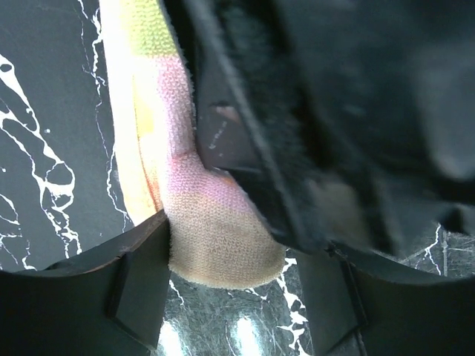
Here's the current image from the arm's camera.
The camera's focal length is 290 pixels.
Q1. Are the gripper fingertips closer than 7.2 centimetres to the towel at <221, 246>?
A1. yes

